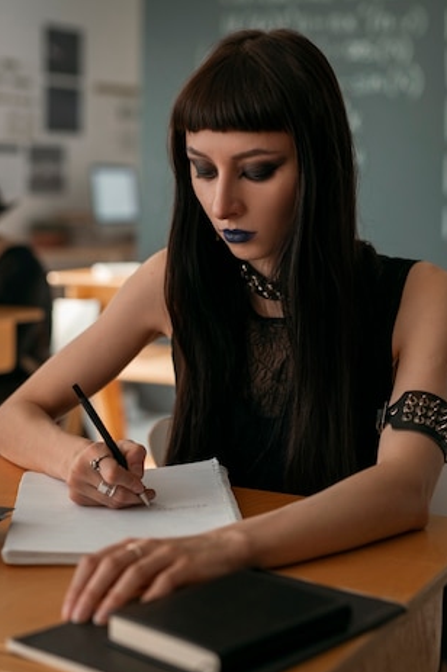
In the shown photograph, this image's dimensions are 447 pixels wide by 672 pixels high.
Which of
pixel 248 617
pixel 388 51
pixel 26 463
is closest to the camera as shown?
pixel 248 617

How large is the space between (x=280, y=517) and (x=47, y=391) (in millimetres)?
632

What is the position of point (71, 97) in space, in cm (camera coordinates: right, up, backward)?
(-89, 140, -732)

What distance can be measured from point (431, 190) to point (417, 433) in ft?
11.5

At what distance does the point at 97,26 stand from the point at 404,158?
319 centimetres

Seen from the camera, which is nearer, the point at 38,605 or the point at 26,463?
the point at 38,605

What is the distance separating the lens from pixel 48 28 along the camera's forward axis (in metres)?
6.99

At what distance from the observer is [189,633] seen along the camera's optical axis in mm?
959

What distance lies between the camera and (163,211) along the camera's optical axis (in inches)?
207

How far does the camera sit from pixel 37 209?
23.3 feet

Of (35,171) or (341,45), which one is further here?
(35,171)

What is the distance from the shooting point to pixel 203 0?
5225 mm

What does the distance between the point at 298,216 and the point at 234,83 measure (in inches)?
7.6

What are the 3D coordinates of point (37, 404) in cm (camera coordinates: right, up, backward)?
(-27, -10, -181)

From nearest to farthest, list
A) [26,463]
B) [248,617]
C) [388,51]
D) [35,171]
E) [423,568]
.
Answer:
[248,617] → [423,568] → [26,463] → [388,51] → [35,171]

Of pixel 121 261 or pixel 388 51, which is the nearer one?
pixel 388 51

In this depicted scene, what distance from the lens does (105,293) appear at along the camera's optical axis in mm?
4462

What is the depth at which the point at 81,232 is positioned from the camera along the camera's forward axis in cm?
722

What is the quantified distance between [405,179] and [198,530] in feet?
12.2

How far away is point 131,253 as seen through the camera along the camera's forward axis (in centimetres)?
736

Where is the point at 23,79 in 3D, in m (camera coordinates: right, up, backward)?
(-1.09, 1.41, -6.80)

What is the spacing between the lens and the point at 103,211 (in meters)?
7.36

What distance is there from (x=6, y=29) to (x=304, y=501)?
5717 mm
